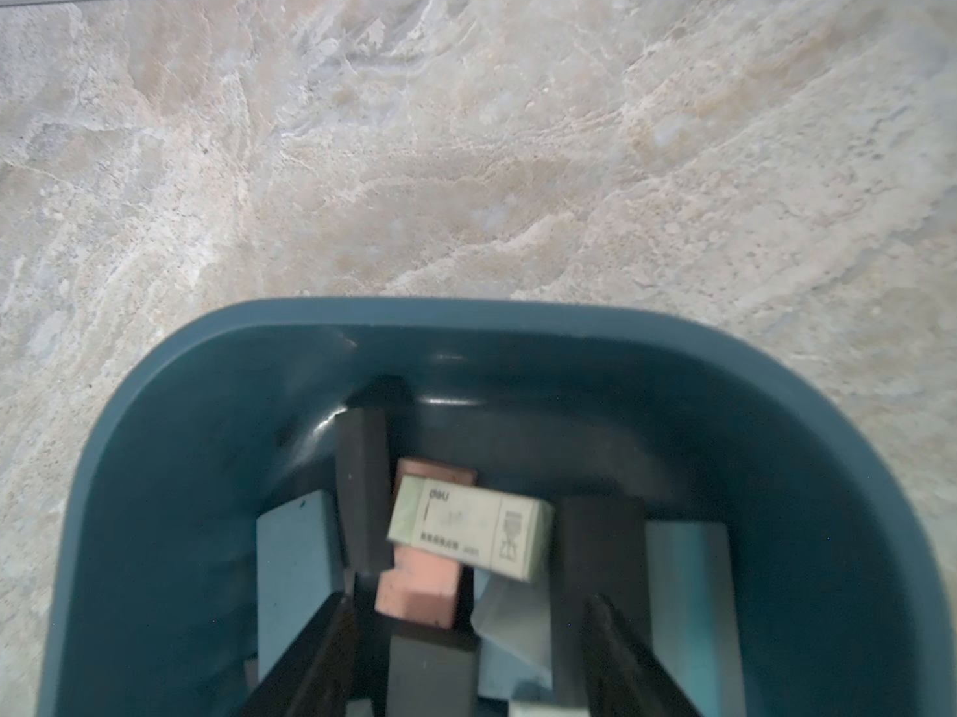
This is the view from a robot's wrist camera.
How big is the white eraser at 483,527 along its longest side in metres?
Answer:
0.043m
Depth estimate for the grey rectangular eraser at 363,459, please. [metres]
Answer:
0.129m
Any idea how far the dark teal plastic tub at 579,400 is from the white eraser at 483,527 in metres?
Answer:
0.045m
